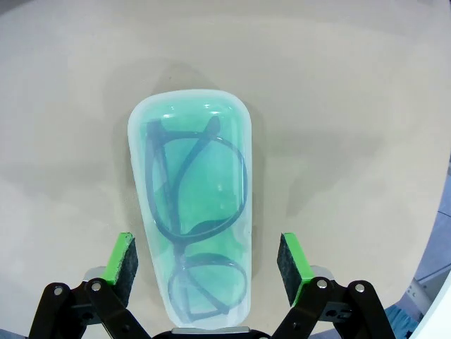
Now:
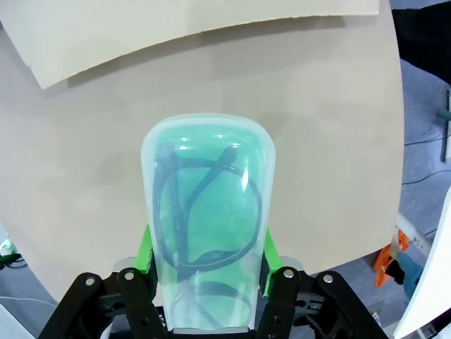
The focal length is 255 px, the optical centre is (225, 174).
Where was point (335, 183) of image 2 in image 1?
[358, 222]
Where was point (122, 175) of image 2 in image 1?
[23, 162]
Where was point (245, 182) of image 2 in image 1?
moved
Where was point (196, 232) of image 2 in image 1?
moved
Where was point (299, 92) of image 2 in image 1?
[331, 62]
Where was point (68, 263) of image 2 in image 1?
out of view
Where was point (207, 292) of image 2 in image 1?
moved
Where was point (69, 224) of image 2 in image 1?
out of view
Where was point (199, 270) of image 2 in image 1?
moved
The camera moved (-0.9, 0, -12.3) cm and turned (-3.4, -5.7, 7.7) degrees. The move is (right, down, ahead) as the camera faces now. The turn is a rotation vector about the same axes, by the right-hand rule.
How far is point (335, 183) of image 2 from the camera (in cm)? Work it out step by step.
In image 1: (358, 222)
Lens distortion: too large to triangulate
Depth by eye ≈ 29.5 cm
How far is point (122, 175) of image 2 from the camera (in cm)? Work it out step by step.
In image 1: (23, 162)
Lens distortion: too large to triangulate
Depth by eye ≈ 27.3 cm
